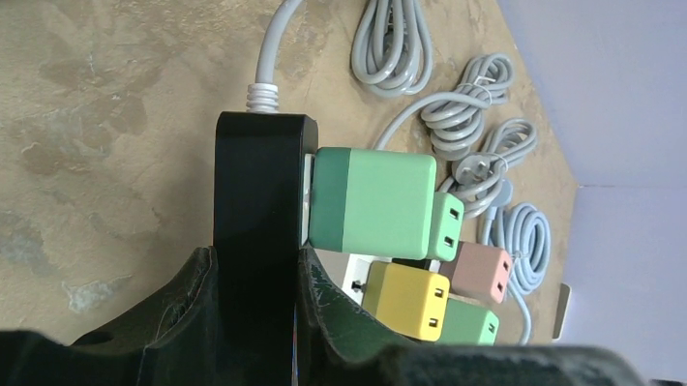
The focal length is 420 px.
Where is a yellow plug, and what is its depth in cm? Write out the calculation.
Pixel: (405, 290)
Endpoints: (364, 291), (444, 310)
Apparent size = √((444 - 364)² + (310 - 291)²) = 82 px
Actual size ≈ 5.0 cm
Depth = focal length · actual size / apparent size = 420 · 5.0 / 82 = 25.6 cm
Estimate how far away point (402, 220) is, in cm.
15.4
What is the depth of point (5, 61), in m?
0.159
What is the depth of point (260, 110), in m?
0.155
